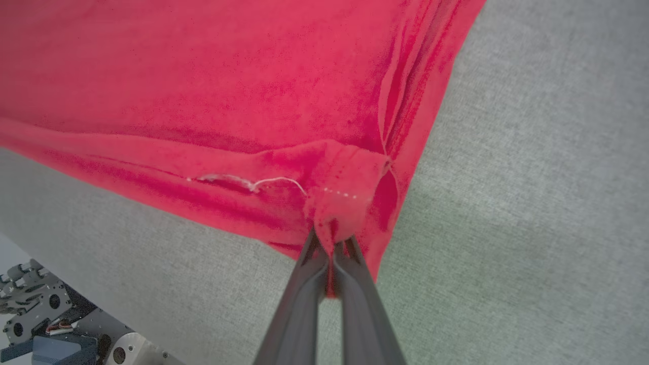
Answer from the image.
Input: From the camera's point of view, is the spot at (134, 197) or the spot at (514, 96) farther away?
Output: the spot at (134, 197)
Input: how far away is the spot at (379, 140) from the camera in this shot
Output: around 12.4 cm
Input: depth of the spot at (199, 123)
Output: around 14.2 cm
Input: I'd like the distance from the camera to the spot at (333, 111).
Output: around 13.1 cm
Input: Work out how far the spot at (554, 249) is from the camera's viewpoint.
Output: around 12.3 cm
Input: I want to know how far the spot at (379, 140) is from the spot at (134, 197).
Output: around 14.9 cm
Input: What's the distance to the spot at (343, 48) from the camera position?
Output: around 13.1 cm
